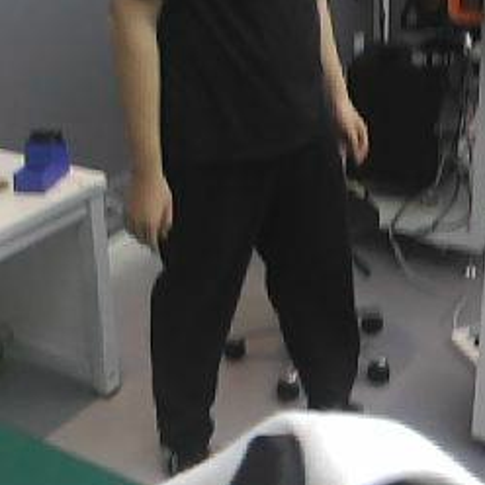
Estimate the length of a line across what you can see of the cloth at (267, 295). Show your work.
Real size ≈ 45.6 cm
Opposite edges: (151, 308), (353, 287)
Size in pixels = √((353 − 151)² + (308 − 287)²) = 203 px
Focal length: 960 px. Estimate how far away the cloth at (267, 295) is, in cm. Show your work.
Distance = focal length × real size ÷ size in pixels = 960 × 45.6 ÷ 203 = 215.6 cm
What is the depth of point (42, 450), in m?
1.073
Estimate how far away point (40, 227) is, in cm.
225.9
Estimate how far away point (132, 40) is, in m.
1.620
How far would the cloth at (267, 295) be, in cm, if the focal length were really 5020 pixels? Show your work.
Distance = focal length × real size ÷ size in pixels = 5020 × 45.6 ÷ 203 = 1127.6 cm
